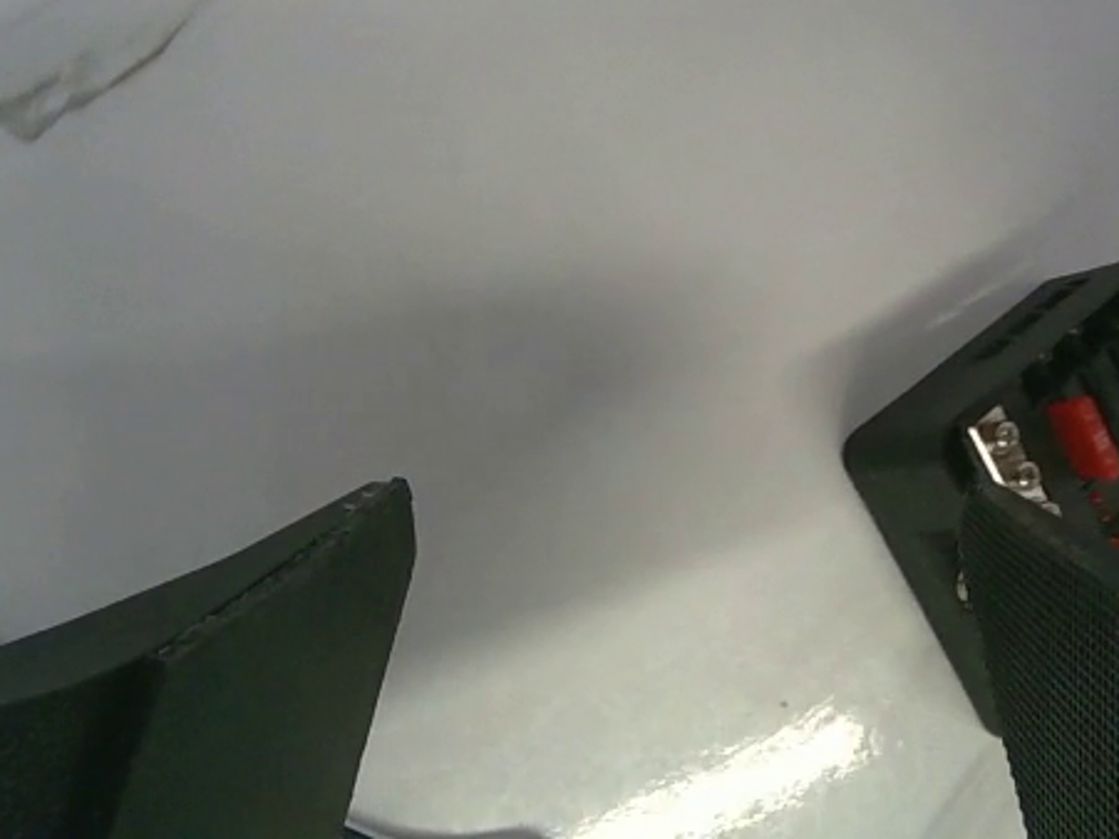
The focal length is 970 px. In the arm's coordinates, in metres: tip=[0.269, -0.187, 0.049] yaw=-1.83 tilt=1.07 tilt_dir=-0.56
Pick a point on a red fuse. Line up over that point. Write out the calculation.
Red fuse: pixel (1078, 423)
Going straight down, the gripper lands at: (549, 493)
Offset right in the picture ≈ 0.106 m
Offset up in the picture ≈ 0.015 m
Picture right, in the arm's axes = (cos(yaw), sin(yaw)) = (cos(-1.83), sin(-1.83)) = (-0.256, -0.967)
Picture up, in the arm's axes = (-sin(yaw), cos(yaw)) = (0.967, -0.256)
Move = offset right × picture right + offset up × picture up = 0.106 × (-0.256, -0.967) + 0.015 × (0.967, -0.256) = (-0.013, -0.106) m
Target = tip + move = (0.269, -0.187) + (-0.013, -0.106) = (0.256, -0.293) m
Length of the move = √((-0.013)² + (-0.106)²) = 0.107 m
Lined up already (within 0.02 m)? 0.107 ≥ 0.02, so no
